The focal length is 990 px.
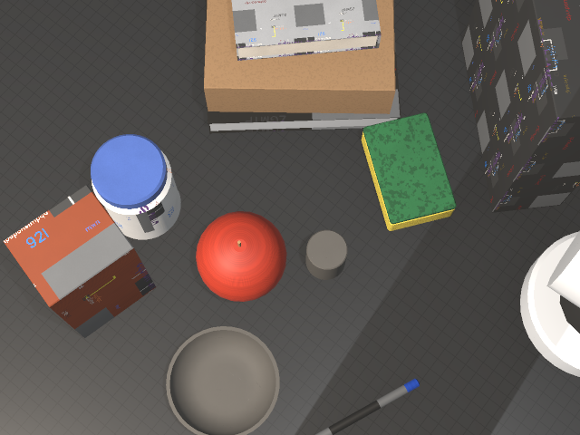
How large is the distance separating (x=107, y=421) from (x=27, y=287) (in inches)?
5.28

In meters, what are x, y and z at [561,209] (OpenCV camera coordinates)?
(0.238, -0.007, 0.867)

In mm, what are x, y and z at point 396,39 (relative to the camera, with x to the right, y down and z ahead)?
(98, -164, 914)

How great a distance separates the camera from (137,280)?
2.601 ft

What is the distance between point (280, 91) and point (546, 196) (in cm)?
24.1

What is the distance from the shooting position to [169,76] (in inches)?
35.51

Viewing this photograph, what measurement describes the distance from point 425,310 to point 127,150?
283 millimetres

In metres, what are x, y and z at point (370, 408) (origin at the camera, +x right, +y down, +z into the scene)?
(0.066, 0.156, 0.810)

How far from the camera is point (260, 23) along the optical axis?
809mm

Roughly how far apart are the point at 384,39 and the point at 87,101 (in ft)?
0.896

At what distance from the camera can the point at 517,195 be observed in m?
0.822

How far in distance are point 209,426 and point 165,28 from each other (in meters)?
0.365

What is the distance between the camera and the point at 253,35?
805mm

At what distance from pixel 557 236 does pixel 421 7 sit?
248mm

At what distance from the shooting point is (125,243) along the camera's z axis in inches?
28.37

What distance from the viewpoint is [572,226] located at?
2.831 feet

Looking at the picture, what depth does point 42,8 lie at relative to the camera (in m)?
0.921

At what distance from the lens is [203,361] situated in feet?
2.701
